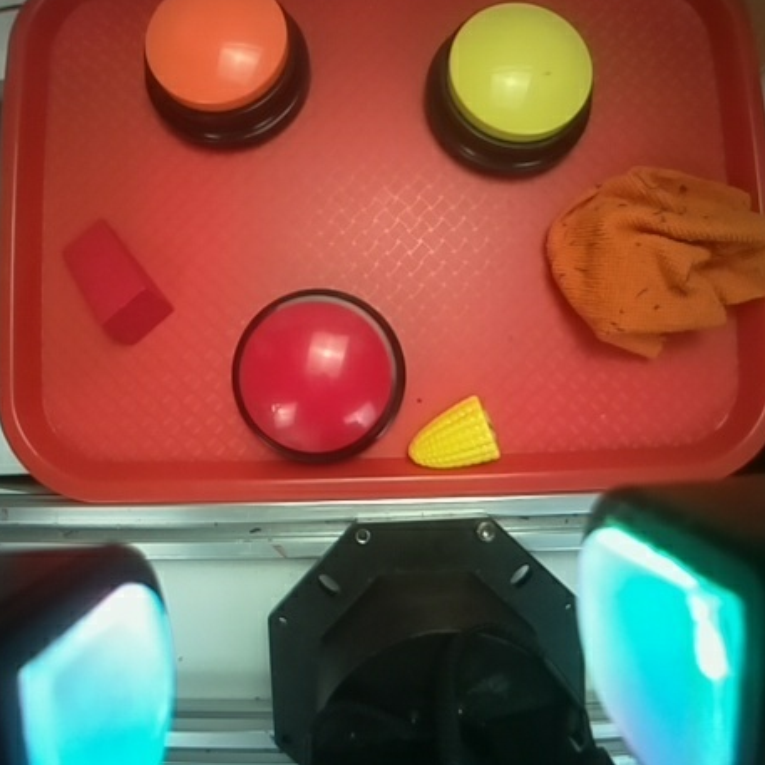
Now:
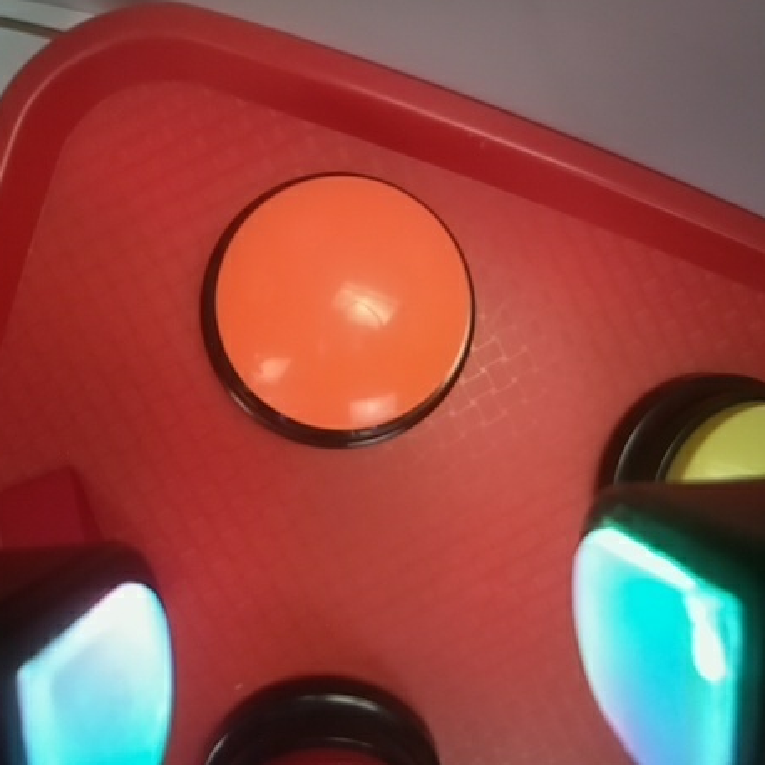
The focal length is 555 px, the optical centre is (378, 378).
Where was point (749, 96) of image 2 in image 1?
out of view
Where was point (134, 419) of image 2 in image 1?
[131, 177]
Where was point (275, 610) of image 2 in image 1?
[248, 264]
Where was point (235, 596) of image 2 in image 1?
[220, 263]
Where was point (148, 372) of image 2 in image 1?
[131, 148]
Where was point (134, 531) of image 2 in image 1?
[149, 242]
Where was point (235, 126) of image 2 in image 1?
[142, 5]
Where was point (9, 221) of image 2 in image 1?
[33, 92]
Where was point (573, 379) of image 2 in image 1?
[388, 68]
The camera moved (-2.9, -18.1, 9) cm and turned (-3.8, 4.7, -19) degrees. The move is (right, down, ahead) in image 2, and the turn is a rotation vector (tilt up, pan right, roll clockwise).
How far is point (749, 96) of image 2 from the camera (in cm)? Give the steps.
Match in image 1: out of view, so can't triangulate
Estimated depth ~ 19.8 cm
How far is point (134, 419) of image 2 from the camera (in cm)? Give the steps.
Match in image 1: (131, 177)
Lens distortion: small
Without the rotation = (131, 177) rotated by (3.8, -4.7, 19) degrees = (158, 44)
Shift in y = 44 - 419 = -375 px
Pixels from centre = 44 - 378 = -334 px
Depth = (focal length * move down - pixels from centre * move ahead) / shift = (555 * (-18.1) - (-334) * 9) / (-375) = (-10045.5 - (-3006)) / (-375) = -7039.5 / (-375) = 18.8 cm
